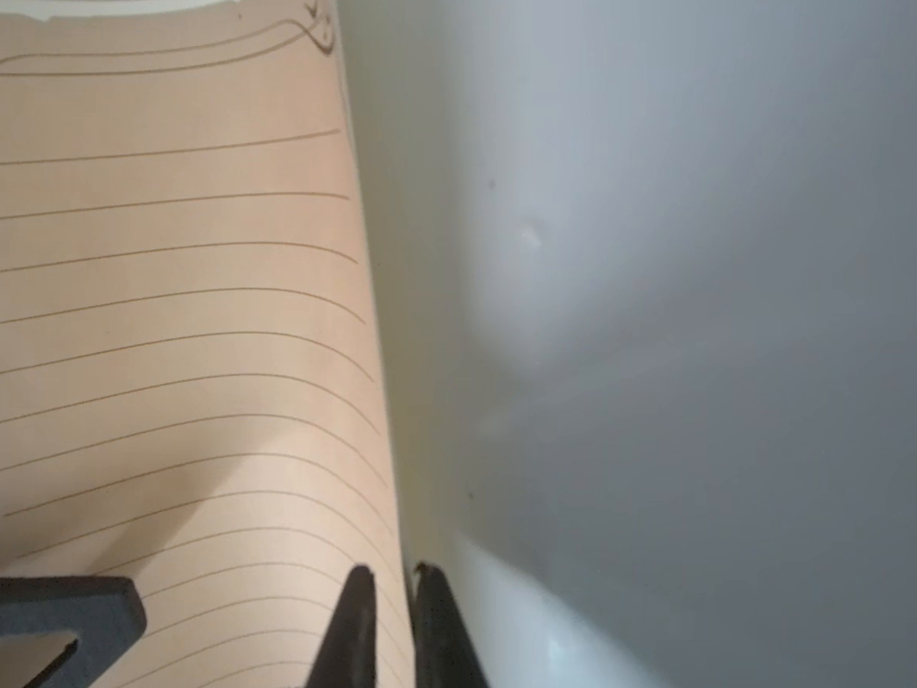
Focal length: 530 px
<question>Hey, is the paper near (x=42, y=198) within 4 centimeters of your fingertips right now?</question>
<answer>No.</answer>
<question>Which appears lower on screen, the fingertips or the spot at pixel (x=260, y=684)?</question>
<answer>The spot at pixel (x=260, y=684).</answer>
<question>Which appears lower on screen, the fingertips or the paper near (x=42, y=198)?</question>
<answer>The fingertips.</answer>
